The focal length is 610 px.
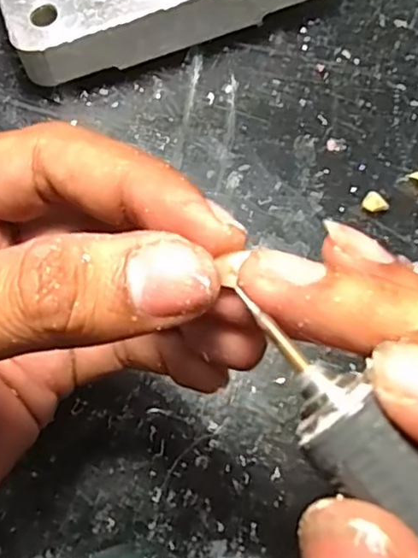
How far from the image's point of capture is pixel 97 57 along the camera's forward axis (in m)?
0.236

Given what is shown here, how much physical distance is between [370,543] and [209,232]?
0.180 ft

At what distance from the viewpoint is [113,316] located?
0.108 meters

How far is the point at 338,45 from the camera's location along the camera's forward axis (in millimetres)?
273

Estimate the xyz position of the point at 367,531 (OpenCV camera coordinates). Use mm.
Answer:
(19, 30, 79)

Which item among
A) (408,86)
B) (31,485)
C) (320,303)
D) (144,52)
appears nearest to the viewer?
(320,303)

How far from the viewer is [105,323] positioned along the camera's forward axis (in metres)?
0.108

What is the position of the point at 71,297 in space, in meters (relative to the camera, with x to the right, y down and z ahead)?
(-0.024, 0.003, 0.105)

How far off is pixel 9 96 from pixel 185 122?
0.258 ft

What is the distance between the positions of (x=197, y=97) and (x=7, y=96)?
8.3 cm

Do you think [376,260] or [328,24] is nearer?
[376,260]

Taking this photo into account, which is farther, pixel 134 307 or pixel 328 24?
pixel 328 24

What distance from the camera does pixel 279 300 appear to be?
0.346ft

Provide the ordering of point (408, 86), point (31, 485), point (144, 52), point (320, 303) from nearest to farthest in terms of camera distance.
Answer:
point (320, 303)
point (31, 485)
point (144, 52)
point (408, 86)

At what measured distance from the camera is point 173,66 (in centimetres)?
26.3

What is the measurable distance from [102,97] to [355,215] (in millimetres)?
118

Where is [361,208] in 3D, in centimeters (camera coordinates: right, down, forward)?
(6.1, -2.9, 25.1)

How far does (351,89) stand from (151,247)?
189 millimetres

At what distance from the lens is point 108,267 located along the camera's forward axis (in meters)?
0.108

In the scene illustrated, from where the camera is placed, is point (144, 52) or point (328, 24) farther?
point (328, 24)

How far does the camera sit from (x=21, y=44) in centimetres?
21.9

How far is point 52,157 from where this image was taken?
12.5 cm
